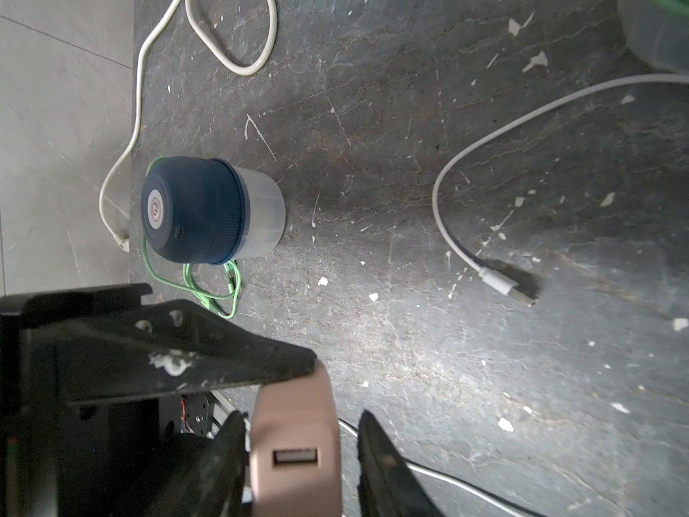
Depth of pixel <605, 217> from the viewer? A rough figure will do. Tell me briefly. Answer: 17 cm from the camera.
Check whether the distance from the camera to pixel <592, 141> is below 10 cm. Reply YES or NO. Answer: NO.
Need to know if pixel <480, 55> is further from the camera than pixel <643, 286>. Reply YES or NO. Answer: YES.
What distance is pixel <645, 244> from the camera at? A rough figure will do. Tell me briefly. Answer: Close to 17 cm.
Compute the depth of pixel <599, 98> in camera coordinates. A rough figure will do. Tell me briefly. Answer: It's 17 cm away.
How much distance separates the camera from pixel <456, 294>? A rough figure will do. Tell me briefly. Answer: The depth is 21 cm.
